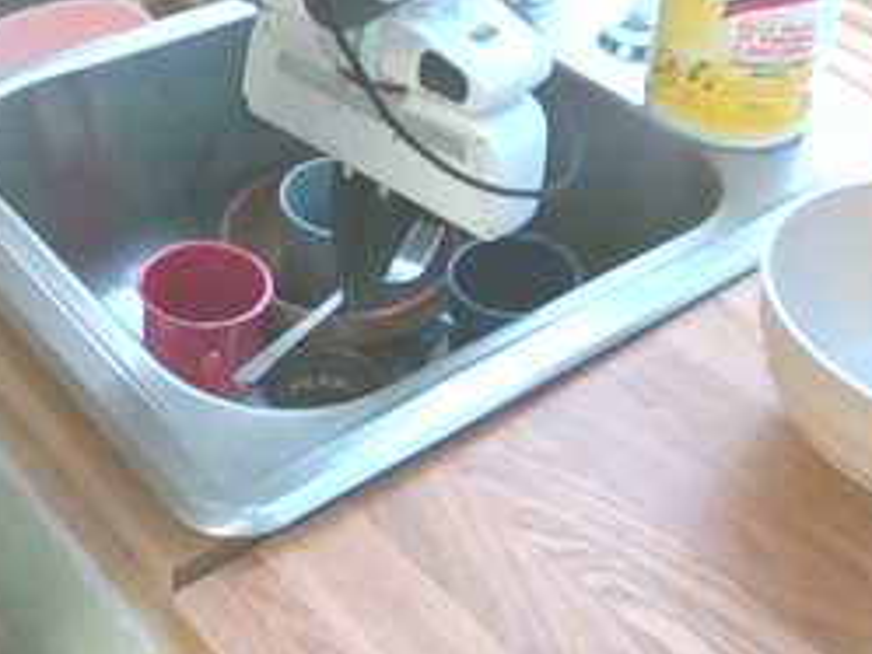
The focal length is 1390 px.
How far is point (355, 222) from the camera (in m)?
0.824
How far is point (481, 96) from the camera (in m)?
0.690
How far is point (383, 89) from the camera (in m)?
0.744
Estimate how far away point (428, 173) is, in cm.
75.4
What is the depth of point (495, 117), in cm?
70.9
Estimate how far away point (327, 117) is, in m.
0.797
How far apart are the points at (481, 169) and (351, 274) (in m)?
0.149
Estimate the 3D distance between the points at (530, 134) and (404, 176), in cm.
8.0
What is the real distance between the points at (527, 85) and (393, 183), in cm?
10.5
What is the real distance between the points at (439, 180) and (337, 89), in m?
0.083
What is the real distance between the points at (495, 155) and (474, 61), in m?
0.050
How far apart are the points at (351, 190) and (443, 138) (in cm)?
9.1
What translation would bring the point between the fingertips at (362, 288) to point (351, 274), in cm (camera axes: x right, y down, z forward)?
-0.8, -0.9, -1.5
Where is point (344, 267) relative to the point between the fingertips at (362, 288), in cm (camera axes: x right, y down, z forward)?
-1.2, -1.3, -1.3
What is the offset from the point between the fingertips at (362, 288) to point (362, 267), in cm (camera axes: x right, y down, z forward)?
-0.2, -1.4, -2.5
